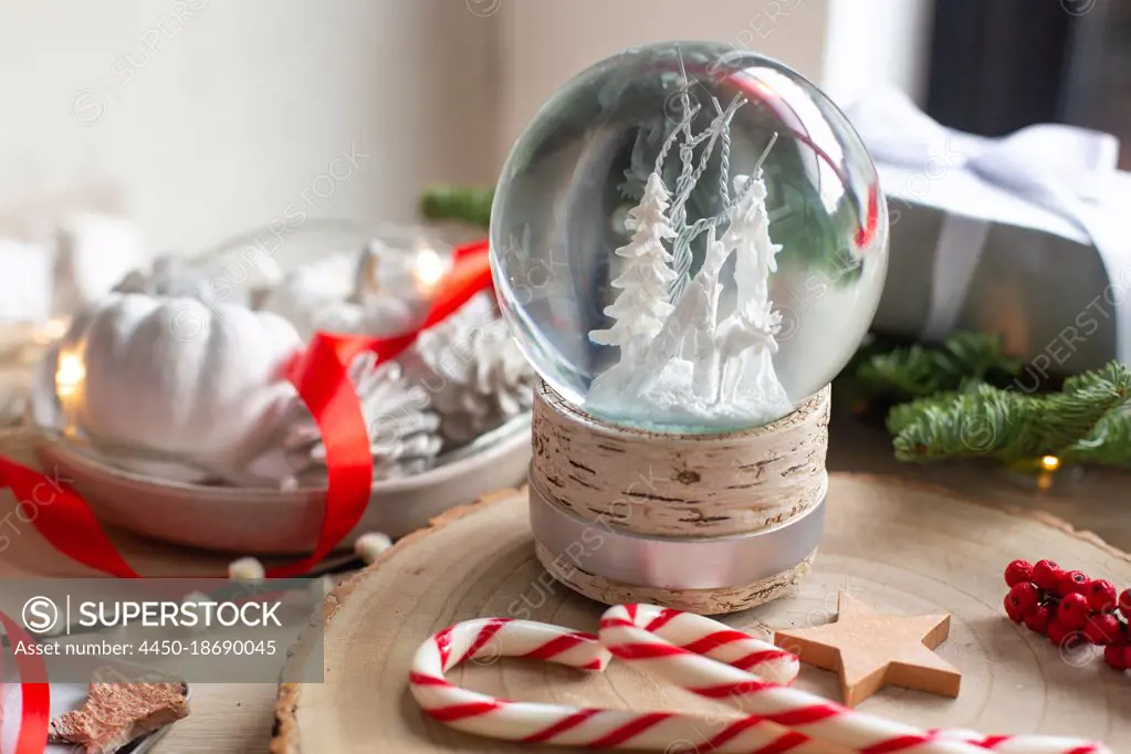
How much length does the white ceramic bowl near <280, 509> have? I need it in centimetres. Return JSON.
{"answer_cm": 14.5}
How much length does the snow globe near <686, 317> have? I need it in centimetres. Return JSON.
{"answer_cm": 15.0}
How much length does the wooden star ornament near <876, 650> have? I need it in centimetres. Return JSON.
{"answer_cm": 4.9}
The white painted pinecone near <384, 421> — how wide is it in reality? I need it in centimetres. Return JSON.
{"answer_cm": 4.7}
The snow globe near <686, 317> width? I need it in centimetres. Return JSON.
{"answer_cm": 9.7}
